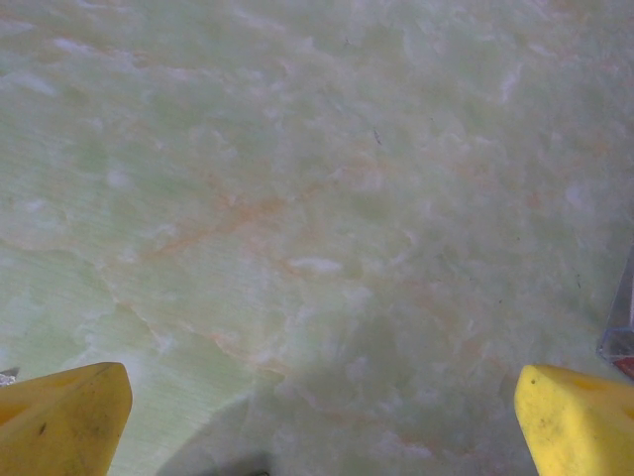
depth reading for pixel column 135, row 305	18.1 centimetres
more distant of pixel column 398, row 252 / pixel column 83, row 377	Pixel column 398, row 252
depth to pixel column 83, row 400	7.8 centimetres
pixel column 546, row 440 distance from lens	8.3 centimetres
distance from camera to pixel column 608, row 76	32.8 centimetres
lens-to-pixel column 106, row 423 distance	8.5 centimetres
